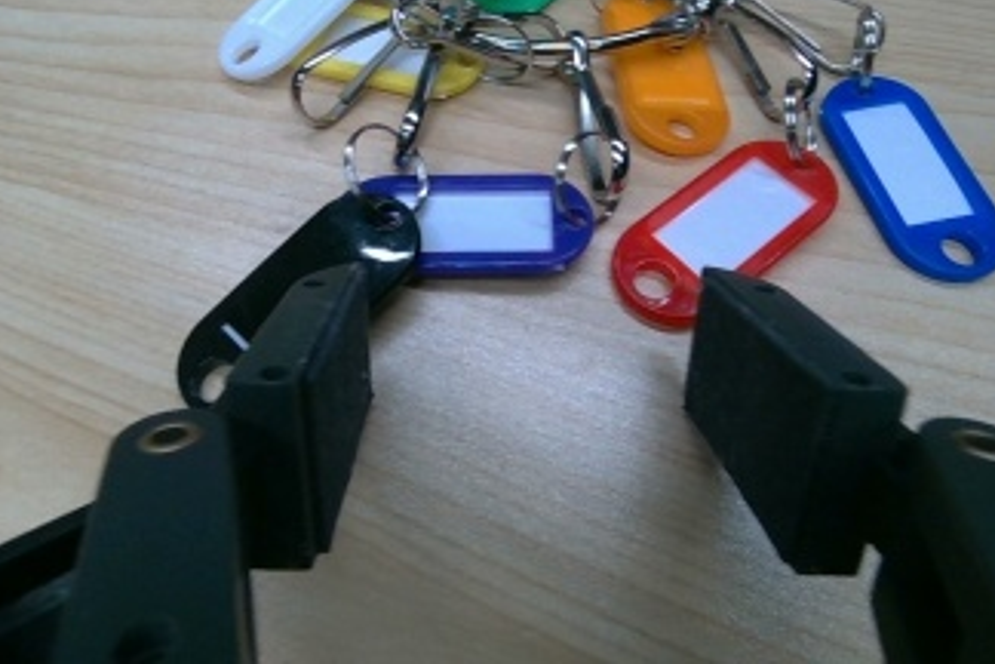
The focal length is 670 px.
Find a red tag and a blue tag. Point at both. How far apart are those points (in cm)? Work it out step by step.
Red tag: at (720, 229), depth ~ 12.2 cm
Blue tag: at (916, 173), depth ~ 12.8 cm
Gap in the image plane ~ 4.2 cm
Depth gap = 12.8 - 12.2 = 0.6 cm
Straight-line distance = sqrt(gap in the image plane**2 + depth gap**2) = sqrt(4.2**2 + 0.6**2) = 4.2 cm
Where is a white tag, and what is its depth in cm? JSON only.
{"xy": [305, 1], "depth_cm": 14.5}
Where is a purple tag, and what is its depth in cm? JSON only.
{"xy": [486, 222], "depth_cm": 12.0}
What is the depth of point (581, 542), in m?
0.10
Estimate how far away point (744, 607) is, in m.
0.10
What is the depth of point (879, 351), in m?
0.11
